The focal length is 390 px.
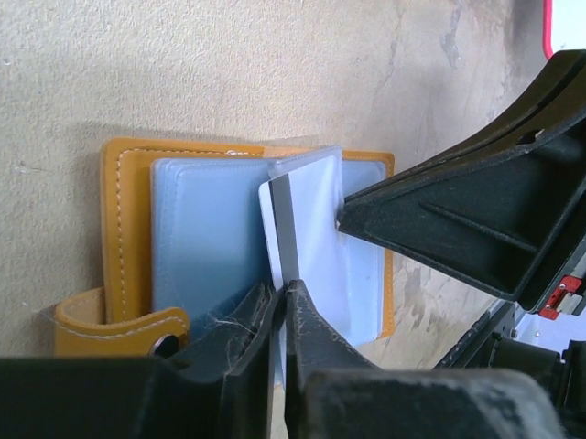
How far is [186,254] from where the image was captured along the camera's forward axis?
0.117 metres

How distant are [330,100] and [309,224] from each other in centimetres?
6.2

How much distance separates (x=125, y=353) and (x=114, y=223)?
0.033m

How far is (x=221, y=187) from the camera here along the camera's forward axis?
124mm

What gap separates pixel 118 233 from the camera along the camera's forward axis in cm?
10.4

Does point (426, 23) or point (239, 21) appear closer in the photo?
point (239, 21)

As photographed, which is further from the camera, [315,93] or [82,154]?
[315,93]

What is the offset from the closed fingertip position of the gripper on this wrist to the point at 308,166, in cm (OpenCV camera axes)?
(1.0, -4.7, 0.6)

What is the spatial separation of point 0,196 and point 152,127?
0.141 feet

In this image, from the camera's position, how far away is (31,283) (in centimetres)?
9.9

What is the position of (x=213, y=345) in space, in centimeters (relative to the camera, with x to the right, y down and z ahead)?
(-1.7, 2.7, 8.3)

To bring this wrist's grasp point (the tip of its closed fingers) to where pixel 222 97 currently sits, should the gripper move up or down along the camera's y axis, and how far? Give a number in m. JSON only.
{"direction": "up", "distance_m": 0.068}

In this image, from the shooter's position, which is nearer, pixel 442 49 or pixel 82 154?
pixel 82 154

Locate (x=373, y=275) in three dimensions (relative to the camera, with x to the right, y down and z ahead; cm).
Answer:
(4.1, 2.9, 19.9)

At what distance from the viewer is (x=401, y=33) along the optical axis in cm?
22.1

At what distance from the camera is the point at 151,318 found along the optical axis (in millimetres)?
100

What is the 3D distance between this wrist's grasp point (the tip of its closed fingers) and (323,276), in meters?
0.027

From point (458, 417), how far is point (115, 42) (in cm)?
11.8

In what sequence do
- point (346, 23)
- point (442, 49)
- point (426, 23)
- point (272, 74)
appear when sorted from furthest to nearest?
point (442, 49), point (426, 23), point (346, 23), point (272, 74)

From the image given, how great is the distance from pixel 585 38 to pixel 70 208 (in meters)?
0.434

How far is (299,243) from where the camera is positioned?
15.3cm

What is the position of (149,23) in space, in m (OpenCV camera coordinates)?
(-0.041, -0.057, 0.114)

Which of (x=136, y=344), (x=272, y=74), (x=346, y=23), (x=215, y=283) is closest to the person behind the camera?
(x=136, y=344)

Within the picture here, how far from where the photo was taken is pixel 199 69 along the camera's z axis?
12.8 centimetres

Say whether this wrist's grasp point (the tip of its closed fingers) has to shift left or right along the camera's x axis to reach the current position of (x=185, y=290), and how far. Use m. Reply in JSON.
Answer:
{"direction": "left", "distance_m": 0.028}

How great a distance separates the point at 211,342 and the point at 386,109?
6.83 inches

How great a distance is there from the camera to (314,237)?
161 millimetres
